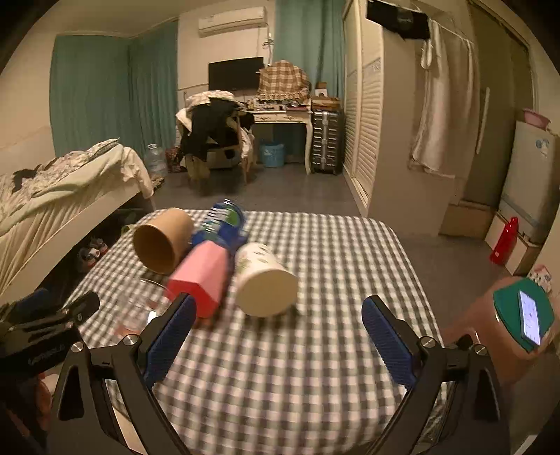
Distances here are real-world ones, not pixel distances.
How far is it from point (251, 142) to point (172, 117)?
173.2 centimetres

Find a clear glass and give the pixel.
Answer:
[140, 308]

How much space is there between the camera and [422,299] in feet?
0.848

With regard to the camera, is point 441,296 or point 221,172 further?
point 221,172

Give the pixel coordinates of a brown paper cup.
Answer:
(163, 242)

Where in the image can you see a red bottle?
(504, 242)

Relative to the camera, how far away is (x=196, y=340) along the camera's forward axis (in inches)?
8.49

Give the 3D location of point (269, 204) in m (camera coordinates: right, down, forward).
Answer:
(-0.088, -0.242, 1.707)

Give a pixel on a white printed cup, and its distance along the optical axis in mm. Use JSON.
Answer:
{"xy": [264, 280], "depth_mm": 226}

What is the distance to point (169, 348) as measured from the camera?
0.073 meters

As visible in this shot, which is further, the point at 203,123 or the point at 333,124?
the point at 333,124

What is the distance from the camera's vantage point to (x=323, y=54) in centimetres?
187.6

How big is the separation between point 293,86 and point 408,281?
2502 mm

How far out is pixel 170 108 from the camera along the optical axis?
2.526m

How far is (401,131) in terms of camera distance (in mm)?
973

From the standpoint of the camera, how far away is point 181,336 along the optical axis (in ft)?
0.279

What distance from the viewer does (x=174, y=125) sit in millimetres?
2660

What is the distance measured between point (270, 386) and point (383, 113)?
4.119 feet

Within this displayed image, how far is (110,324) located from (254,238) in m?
0.287

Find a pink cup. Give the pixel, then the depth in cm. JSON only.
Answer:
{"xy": [201, 277], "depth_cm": 22.7}

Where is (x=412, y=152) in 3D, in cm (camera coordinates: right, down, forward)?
(77.2, -48.4, 102.2)

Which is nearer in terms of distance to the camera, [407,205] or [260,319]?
[260,319]
